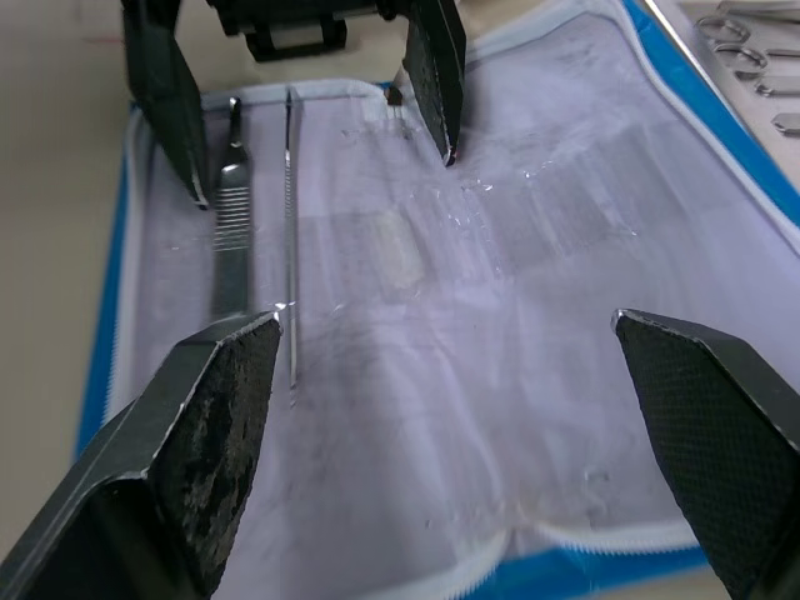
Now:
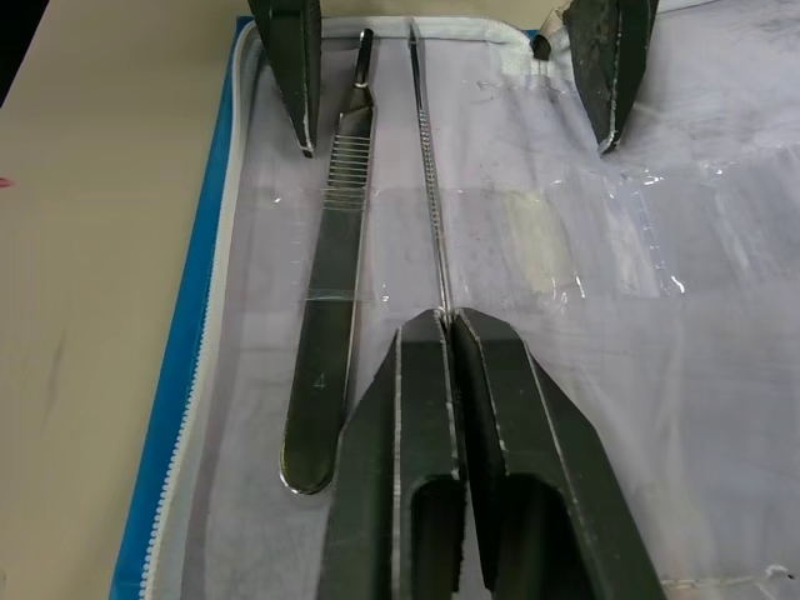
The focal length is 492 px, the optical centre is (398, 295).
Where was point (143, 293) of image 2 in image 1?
[64, 348]
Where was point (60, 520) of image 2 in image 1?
out of view
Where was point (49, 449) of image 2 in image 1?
out of view
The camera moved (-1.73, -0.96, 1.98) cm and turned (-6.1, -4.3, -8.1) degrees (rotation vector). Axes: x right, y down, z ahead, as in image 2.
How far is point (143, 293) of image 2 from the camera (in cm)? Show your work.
Match in image 1: (64, 348)
Lens distortion: small
With the camera's turn undone = (64, 348) rotated by (6.1, 4.3, 8.1) degrees = (115, 252)
Disparity in y = 252 - 293 = -41 px
Pixels from centre = 252 - 295 = -43 px
Depth = (focal length * move down - pixels from centre * move ahead) / disparity = (492 * (-0.96) - (-43) * 1.98) / (-41) = (-472.32 - (-85.14)) / (-41) = -387.18 / (-41) = 9.4 cm
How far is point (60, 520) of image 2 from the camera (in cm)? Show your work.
Match in image 1: out of view, so can't triangulate
Depth ≈ 8.0 cm
